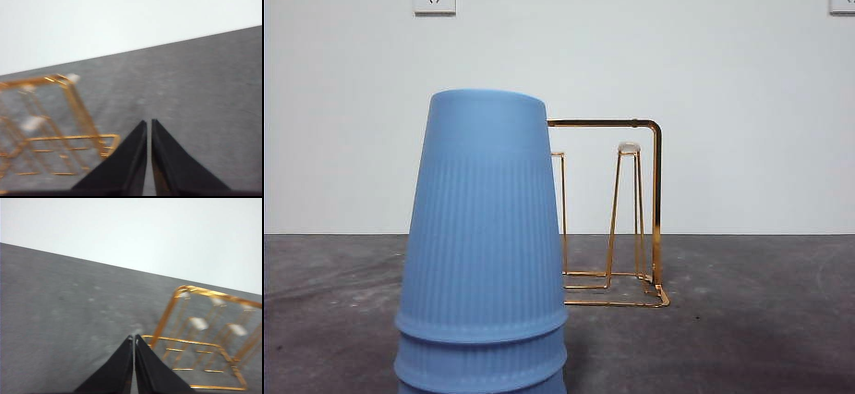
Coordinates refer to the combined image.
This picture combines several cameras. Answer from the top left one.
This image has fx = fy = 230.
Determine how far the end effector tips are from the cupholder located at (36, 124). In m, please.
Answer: That's about 0.23 m.
